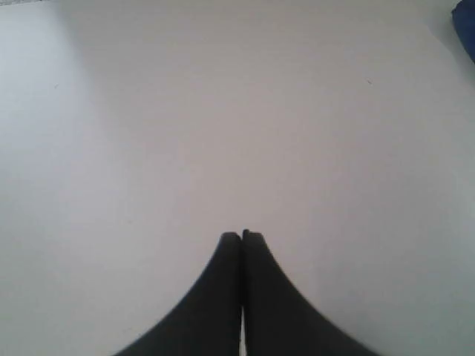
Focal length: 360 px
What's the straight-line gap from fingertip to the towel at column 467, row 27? Right now, the towel at column 467, row 27 is 440 mm from the gripper tips.
